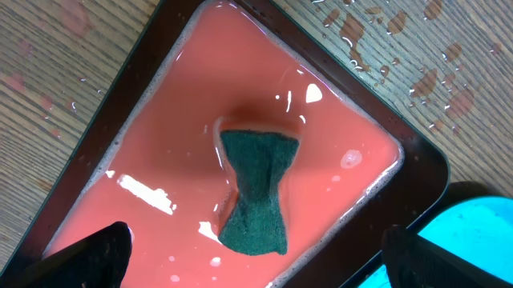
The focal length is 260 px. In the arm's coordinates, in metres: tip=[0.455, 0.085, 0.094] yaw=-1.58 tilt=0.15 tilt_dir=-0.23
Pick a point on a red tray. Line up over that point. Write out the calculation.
Red tray: at (152, 152)
Spot straight below the gripper: (252, 165)
Gap right in the picture ~ -0.070 m
Gap up in the picture ~ -0.001 m
Picture right, in the arm's axes = (cos(yaw), sin(yaw)) = (cos(-1.58), sin(-1.58)) = (-0.009, -1.000)
Picture up, in the arm's axes = (-sin(yaw), cos(yaw)) = (1.000, -0.009)
Move = gap right * picture right + gap up * picture up = -0.070 * (-0.009, -1.000) + (-0.001) * (1.000, -0.009) = (0.000, 0.070) m
Goal = tip + move = (0.455, 0.085) + (0.000, 0.070) = (0.455, 0.155) m
Distance to move = sqrt(0.000**2 + 0.070**2) = 0.070 m
Lined up before moving (within 0.02 m)? 0.070 >= 0.02, so no
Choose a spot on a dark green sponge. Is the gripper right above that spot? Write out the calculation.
Dark green sponge: at (258, 192)
Spot straight below the gripper: (252, 165)
Gap right in the picture ~ 0.004 m
Gap up in the picture ~ -0.018 m
Picture right, in the arm's axes = (cos(yaw), sin(yaw)) = (cos(-1.58), sin(-1.58)) = (-0.009, -1.000)
Picture up, in the arm's axes = (-sin(yaw), cos(yaw)) = (1.000, -0.009)
Move = gap right * picture right + gap up * picture up = 0.004 * (-0.009, -1.000) + (-0.018) * (1.000, -0.009) = (-0.018, -0.004) m
Goal = tip + move = (0.455, 0.085) + (-0.018, -0.004) = (0.437, 0.081) m
Distance to move = sqrt((-0.018)**2 + (-0.004)**2) = 0.018 m
Lined up (within 0.02 m)? 0.018 < 0.02, so yes
